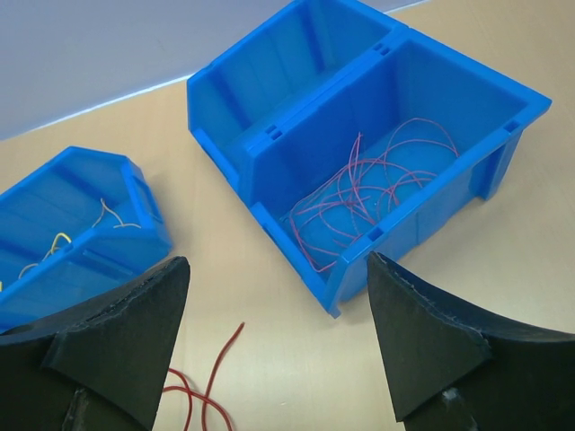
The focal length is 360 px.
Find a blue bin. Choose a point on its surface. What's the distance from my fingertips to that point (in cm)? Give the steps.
Where the fingertips would meet: pixel (276, 264), depth ~ 14.9 cm
Blue bin: pixel (428, 112), depth ~ 38.4 cm
Forward = object depth - fingertip depth = 38.4 - 14.9 = 23.5 cm
Right of the fingertips ~ 15.6 cm
Down from the fingertips ~ -13.4 cm
Distance = sqrt(forward**2 + right**2 + down**2) = sqrt(23.5**2 + 15.6**2 + (-13.4)**2) = 31.2 cm
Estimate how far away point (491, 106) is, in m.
0.30
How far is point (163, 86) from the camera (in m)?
0.61
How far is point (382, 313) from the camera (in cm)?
12.6
